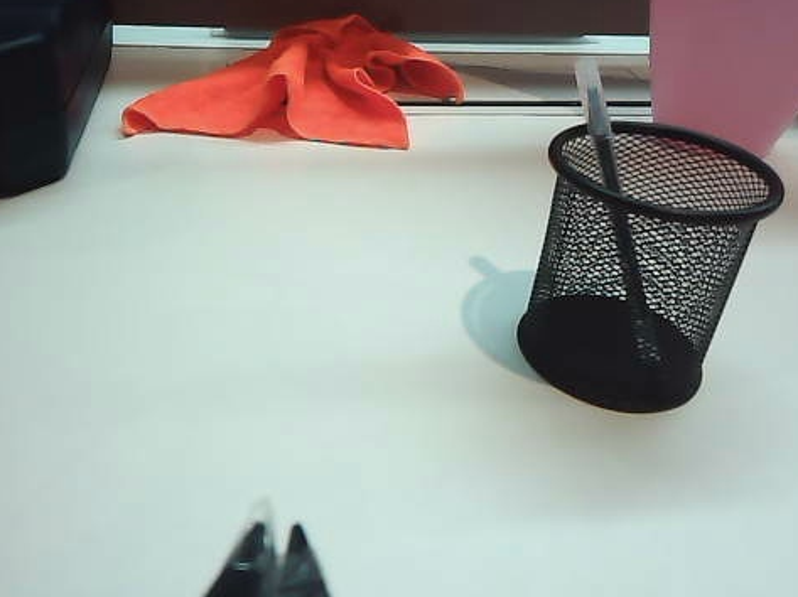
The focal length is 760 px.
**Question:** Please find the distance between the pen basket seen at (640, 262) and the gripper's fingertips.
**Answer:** 240 mm.

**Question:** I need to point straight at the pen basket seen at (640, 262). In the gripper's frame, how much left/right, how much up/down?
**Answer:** Right: 121 mm and down: 70 mm.

